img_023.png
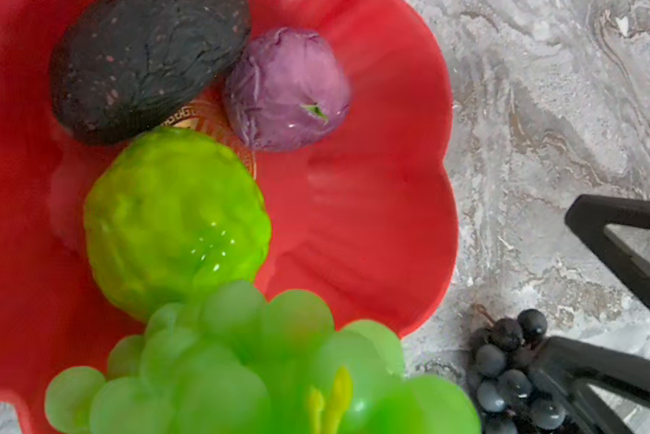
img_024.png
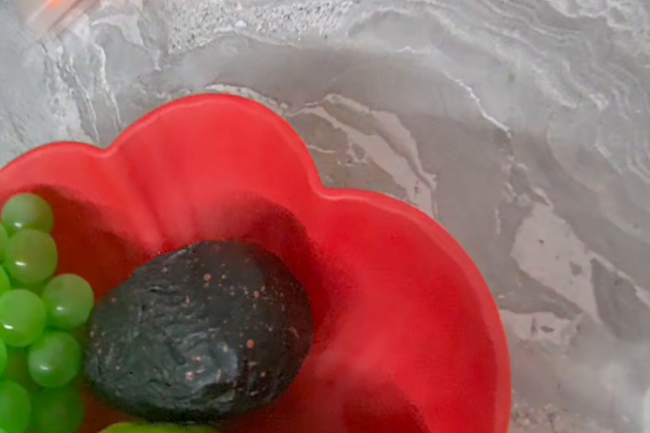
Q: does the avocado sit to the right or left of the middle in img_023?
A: left
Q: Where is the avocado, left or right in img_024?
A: left
